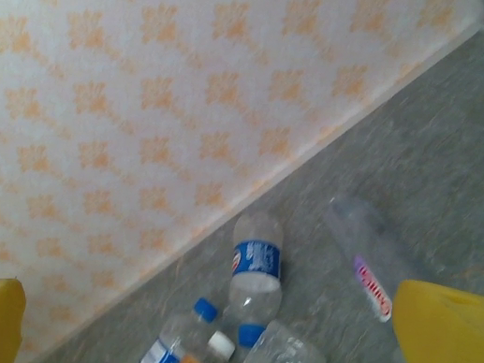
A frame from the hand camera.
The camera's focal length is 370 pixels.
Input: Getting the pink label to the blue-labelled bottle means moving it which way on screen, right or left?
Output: left
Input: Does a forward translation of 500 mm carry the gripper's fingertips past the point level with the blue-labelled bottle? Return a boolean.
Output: True
